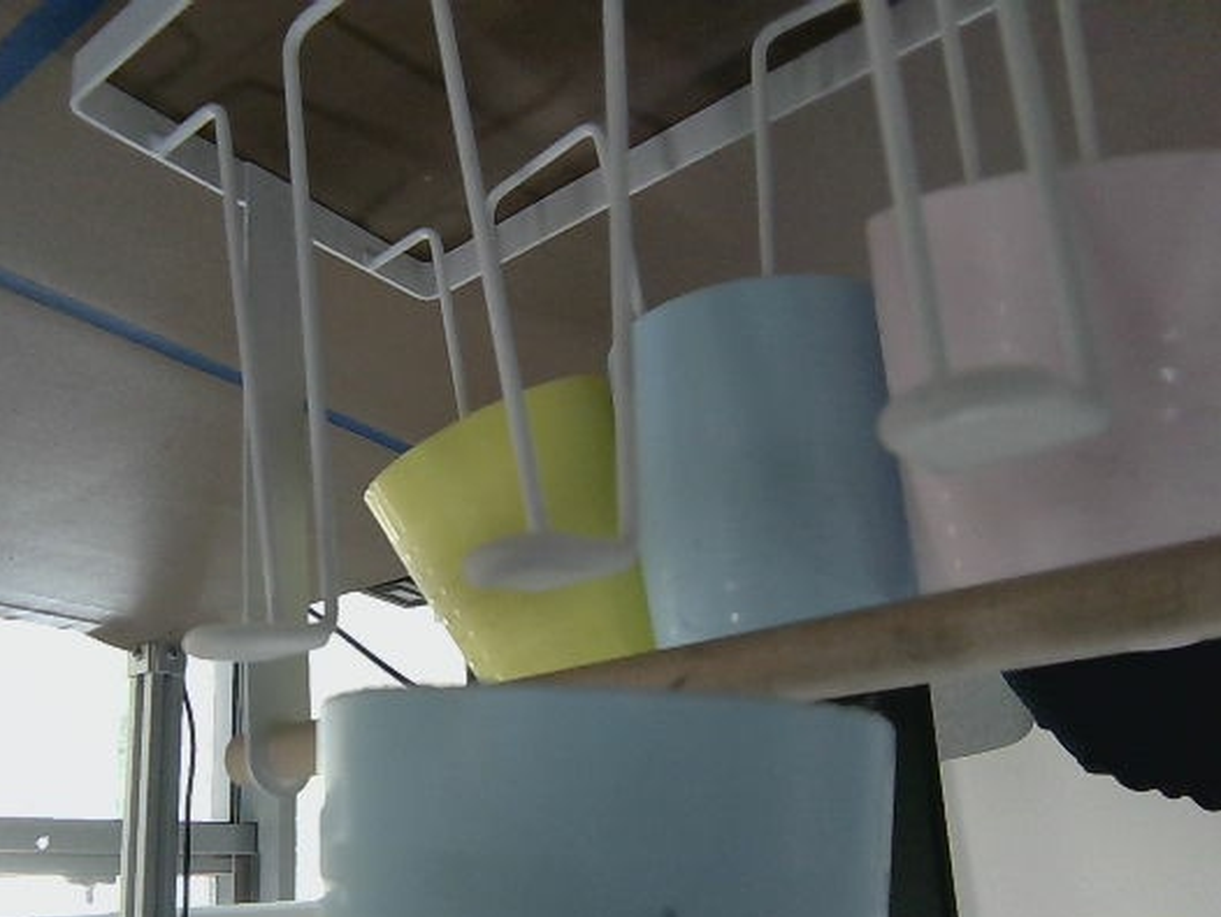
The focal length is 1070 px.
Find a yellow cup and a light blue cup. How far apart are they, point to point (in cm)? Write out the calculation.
Yellow cup: at (446, 500), depth ≈ 27.2 cm
Light blue cup: at (607, 904), depth ≈ 8.8 cm
Offset in the image plane ≈ 4.7 cm
Depth offset = 27.2 − 8.8 = 18.4 cm
Total distance = √(offset in the image plane² + depth offset²) = √(4.7² + 18.4²) = 19.0 cm
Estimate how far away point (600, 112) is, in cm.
29.5
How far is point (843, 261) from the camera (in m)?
0.372
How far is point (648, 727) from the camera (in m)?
0.089
